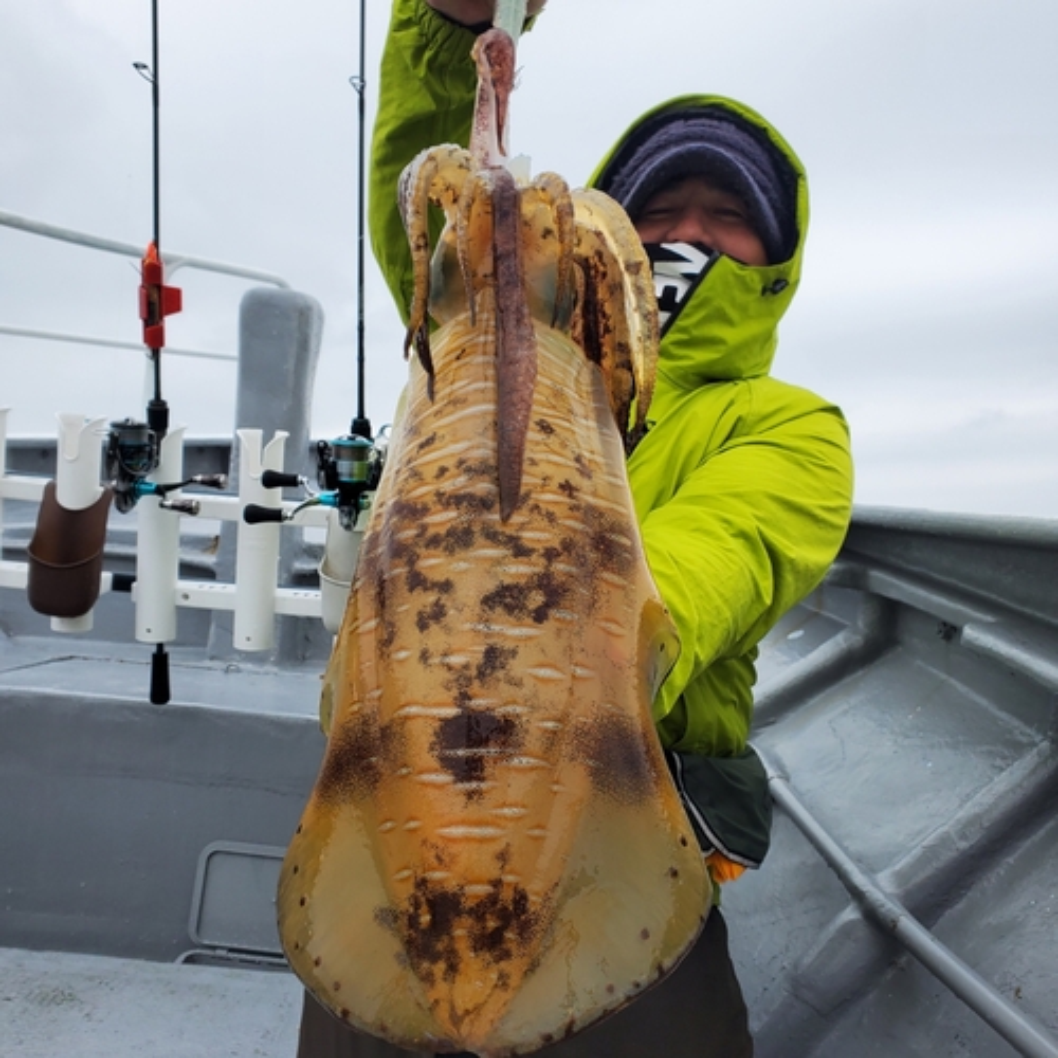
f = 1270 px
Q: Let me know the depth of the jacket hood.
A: 1.56 meters from the camera.
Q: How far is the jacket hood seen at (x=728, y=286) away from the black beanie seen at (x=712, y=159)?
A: Just about 0.16 meters.
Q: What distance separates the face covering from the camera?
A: 1.57 meters.
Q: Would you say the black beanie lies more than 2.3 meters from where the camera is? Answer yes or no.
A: No.
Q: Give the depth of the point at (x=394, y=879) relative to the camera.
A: 1.06 meters from the camera.
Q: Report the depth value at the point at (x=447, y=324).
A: 1.20 meters or so.
